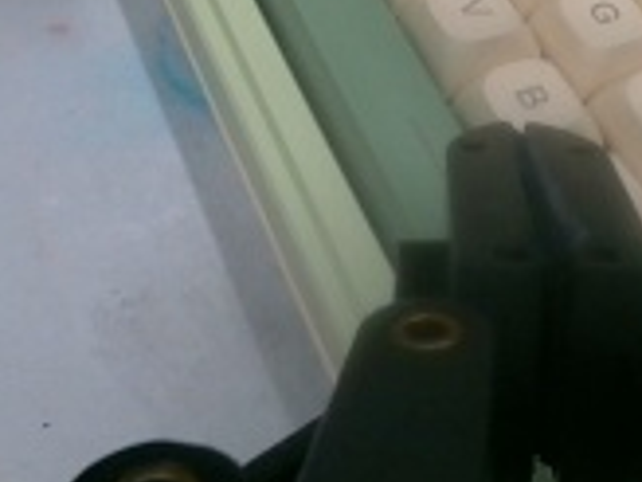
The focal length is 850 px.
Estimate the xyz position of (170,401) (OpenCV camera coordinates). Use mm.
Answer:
(-21, 23, 132)

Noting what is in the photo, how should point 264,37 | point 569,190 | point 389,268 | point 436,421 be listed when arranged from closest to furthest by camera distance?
point 436,421 < point 569,190 < point 389,268 < point 264,37

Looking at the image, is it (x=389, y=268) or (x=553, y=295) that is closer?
(x=553, y=295)

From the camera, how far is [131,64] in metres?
0.163

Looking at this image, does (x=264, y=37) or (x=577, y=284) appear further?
(x=264, y=37)

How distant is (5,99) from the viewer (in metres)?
0.160

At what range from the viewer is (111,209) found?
0.487 feet

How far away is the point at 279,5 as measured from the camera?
0.137m

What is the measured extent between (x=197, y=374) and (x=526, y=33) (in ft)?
0.238

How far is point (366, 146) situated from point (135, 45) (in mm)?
64

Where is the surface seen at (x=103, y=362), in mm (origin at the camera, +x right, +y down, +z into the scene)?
(-32, 18, 136)

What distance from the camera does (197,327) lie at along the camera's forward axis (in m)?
0.137

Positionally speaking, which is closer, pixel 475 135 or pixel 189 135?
pixel 475 135

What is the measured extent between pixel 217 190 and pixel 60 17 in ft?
0.167

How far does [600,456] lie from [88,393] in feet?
0.269

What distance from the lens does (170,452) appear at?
6.6 centimetres

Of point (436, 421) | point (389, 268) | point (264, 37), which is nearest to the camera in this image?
point (436, 421)

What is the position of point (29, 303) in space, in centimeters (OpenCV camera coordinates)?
(-4.4, 0.9, 14.1)

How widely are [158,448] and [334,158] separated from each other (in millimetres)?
67

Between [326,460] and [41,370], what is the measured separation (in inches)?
3.39

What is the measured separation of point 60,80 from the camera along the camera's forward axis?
162mm

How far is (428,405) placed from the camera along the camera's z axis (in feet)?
0.210

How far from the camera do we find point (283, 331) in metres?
0.137
